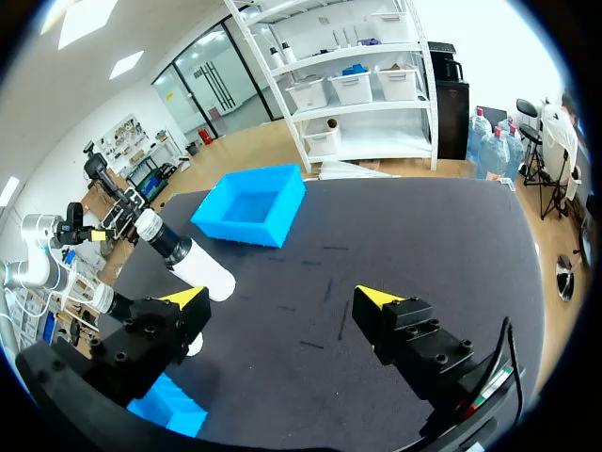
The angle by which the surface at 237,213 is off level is 1 deg.
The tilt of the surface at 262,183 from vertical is 5 deg.
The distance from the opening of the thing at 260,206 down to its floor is 6.8 cm.
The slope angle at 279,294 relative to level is 0 deg.
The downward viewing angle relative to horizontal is 46 deg.
